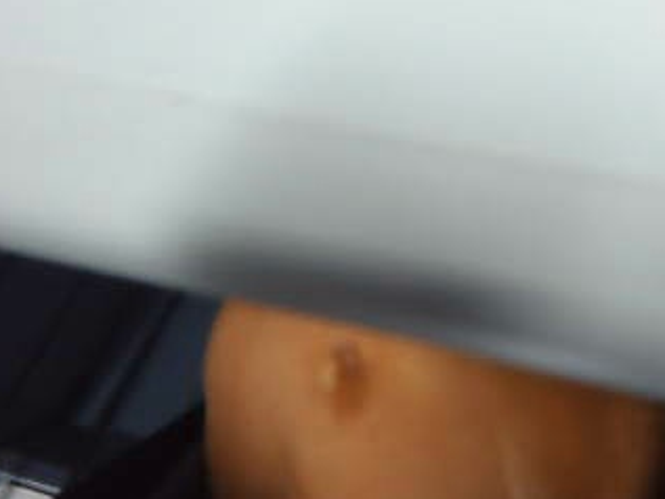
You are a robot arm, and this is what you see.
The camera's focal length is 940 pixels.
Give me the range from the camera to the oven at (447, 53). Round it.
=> approx. 7 cm
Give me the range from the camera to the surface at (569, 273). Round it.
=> approx. 6 cm
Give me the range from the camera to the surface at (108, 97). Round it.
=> approx. 7 cm
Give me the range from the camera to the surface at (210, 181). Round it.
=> approx. 7 cm
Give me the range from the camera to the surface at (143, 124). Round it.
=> approx. 7 cm
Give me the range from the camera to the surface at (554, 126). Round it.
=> approx. 6 cm
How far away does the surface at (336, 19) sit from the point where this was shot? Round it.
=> approx. 7 cm
